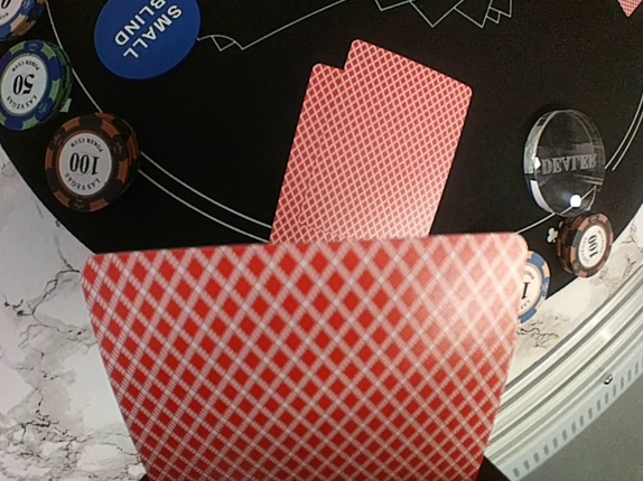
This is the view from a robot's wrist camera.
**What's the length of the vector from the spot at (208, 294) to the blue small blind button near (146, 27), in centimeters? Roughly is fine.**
~15cm

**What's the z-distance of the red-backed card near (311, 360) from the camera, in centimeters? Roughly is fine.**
Maybe 5cm.

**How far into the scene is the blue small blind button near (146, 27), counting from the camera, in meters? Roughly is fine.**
Maybe 0.13m.

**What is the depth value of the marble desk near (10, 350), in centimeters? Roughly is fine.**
The camera is 16cm from the marble desk near (10, 350).

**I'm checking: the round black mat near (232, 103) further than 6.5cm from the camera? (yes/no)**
Yes

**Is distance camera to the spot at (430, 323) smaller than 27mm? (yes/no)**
No

